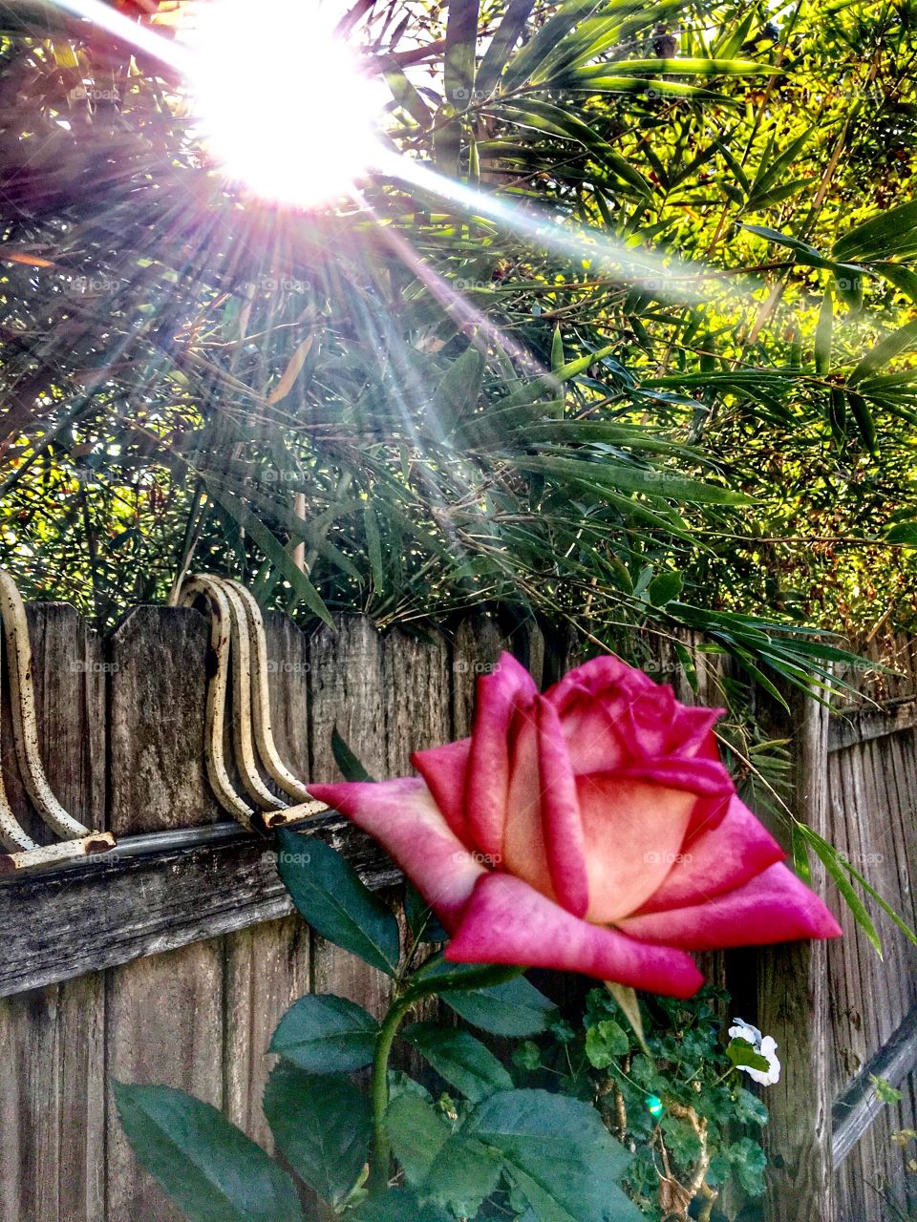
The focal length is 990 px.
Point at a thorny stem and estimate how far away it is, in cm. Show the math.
Location: (382, 1078)
Endpoints: (370, 1183), (409, 985)
Span in pixels = sqrt((409 - 370)^2 + (1183 - 985)^2) = 202 px
Actual span: about 5.3 cm
Depth = focal length * actual span / span in pixels = 990 * 5.3 / 202 = 26.0 cm
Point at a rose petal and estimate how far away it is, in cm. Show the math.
Location: (560, 941)
Endpoints: (465, 912), (702, 982)
Span in pixels = sqrt((702 - 465)^2 + (982 - 912)^2) = 247 px
Actual span: about 5.0 cm
Depth = focal length * actual span / span in pixels = 990 * 5.0 / 247 = 20.0 cm
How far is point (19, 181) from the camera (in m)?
0.309
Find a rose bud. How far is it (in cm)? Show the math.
Location: (585, 833)
Endpoints: (309, 786), (830, 915)
Span in pixels = sqrt((830 - 309)^2 + (915 - 786)^2) = 537 px
Actual span: about 11.7 cm
Depth = focal length * actual span / span in pixels = 990 * 11.7 / 537 = 21.6 cm
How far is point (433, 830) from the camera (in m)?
0.229
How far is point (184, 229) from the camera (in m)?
0.345
